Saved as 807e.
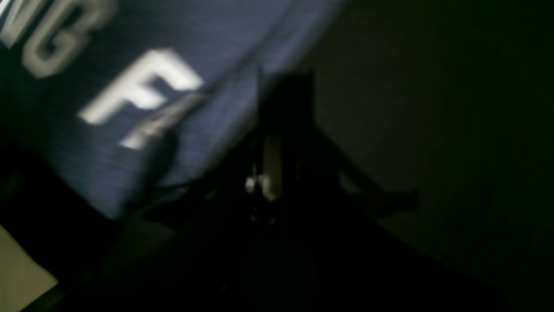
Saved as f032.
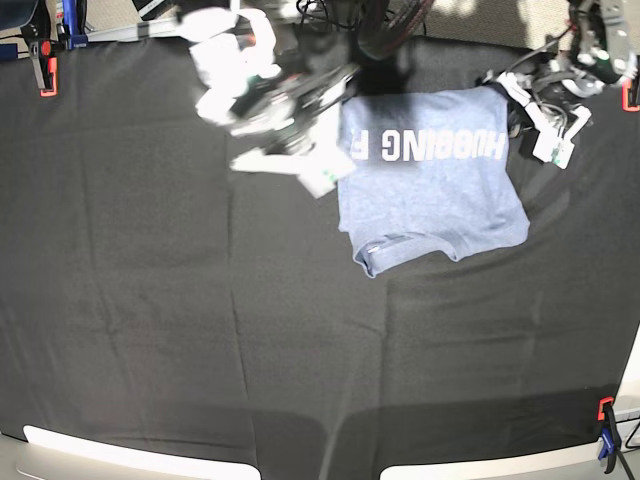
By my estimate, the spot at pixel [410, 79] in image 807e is 14.8 centimeters from the camera.
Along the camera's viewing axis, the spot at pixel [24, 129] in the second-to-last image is 13.5 centimeters out.
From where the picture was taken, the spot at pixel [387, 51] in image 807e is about 14.6 centimeters away.
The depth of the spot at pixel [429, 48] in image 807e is 14.8 centimeters.
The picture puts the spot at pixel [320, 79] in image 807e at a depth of 14.4 centimeters.
